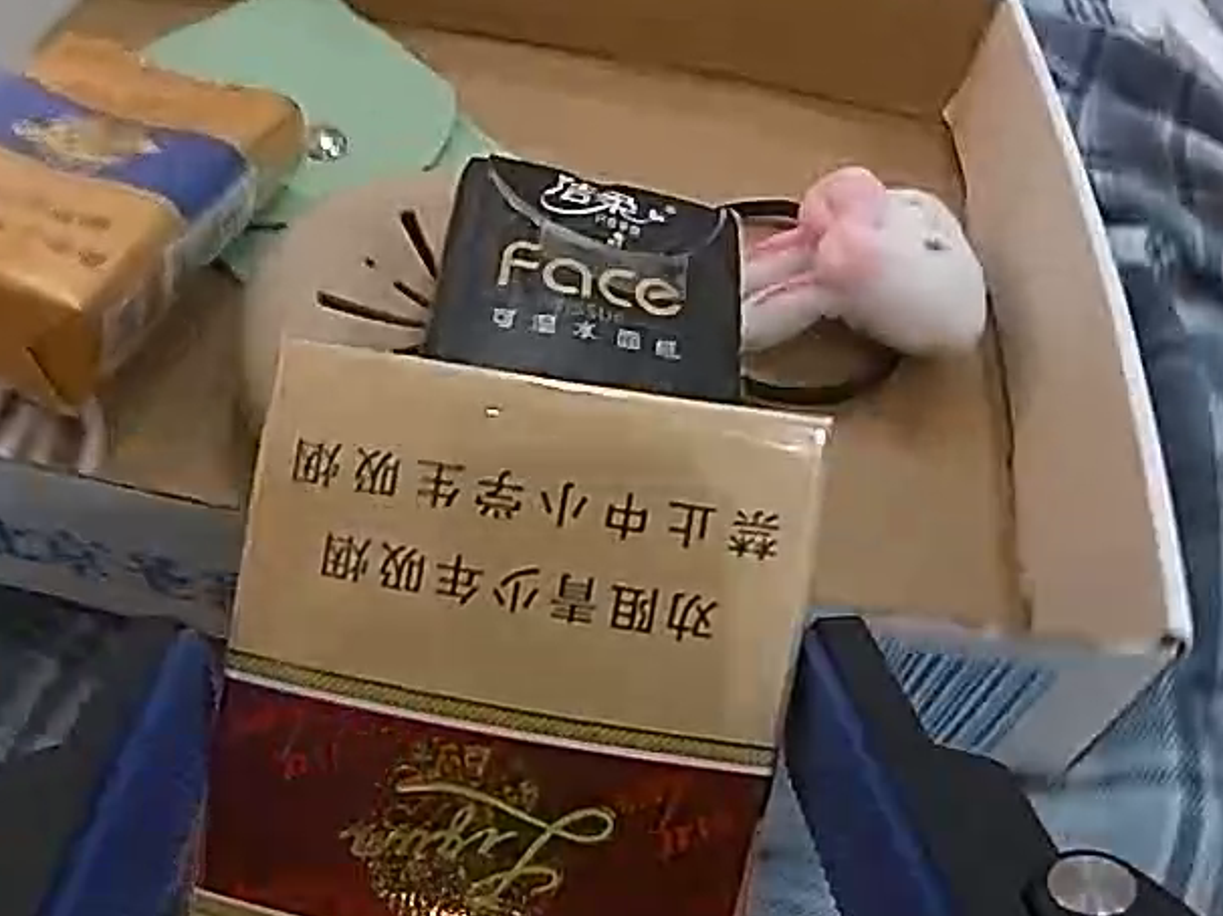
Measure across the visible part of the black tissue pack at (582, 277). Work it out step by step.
Real span ≈ 4.8 cm
Opposite edges: (439, 253), (739, 305)
Apparent span = √((739 - 439)² + (305 - 253)²) = 304 px
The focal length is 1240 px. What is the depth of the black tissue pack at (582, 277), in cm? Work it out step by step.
Distance = focal length × real span / apparent span = 1240 × 4.8 / 304 = 19.6 cm
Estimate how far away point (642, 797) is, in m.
0.110
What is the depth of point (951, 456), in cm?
22.3
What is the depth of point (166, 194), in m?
0.200
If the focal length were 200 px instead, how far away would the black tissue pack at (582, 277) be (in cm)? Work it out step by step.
Distance = focal length × real span / apparent span = 200 × 4.8 / 304 = 3.2 cm
